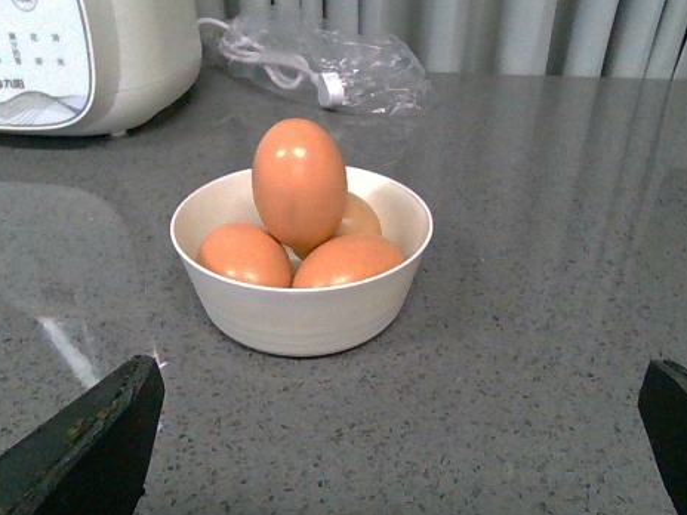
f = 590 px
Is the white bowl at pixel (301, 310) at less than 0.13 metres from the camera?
No
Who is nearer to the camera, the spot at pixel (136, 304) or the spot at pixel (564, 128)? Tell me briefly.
Going with the spot at pixel (136, 304).
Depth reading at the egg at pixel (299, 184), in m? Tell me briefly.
About 0.252 metres.
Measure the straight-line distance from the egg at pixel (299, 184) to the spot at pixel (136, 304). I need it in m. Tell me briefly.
About 0.106 metres, straight-line.
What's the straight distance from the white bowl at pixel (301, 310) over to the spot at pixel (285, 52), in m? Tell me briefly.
0.441 metres
